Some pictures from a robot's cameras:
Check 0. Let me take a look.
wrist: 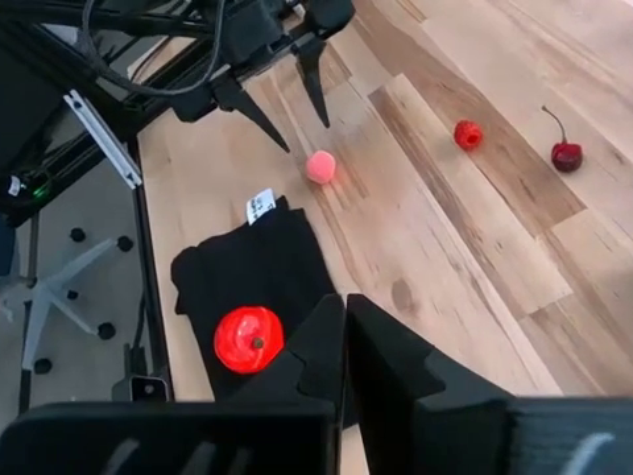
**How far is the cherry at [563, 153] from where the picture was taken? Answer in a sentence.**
That's 13.1 in.

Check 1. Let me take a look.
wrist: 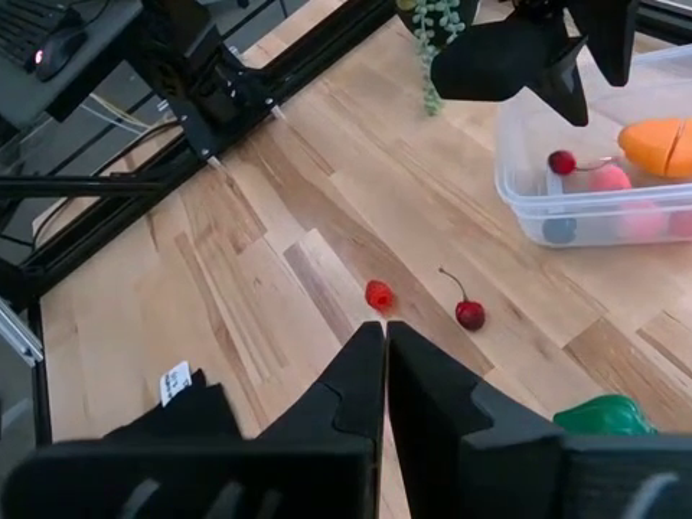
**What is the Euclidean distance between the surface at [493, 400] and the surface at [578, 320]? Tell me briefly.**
~12.2 in

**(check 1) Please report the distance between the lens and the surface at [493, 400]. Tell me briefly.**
Roughly 2.7 in from the viewpoint.

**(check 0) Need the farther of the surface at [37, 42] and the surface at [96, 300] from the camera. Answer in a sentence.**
The surface at [96, 300] is more distant.

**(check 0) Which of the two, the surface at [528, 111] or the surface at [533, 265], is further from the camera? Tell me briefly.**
Looks like the surface at [528, 111].

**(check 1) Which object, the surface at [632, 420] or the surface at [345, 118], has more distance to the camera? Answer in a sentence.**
The farther one is the surface at [345, 118].

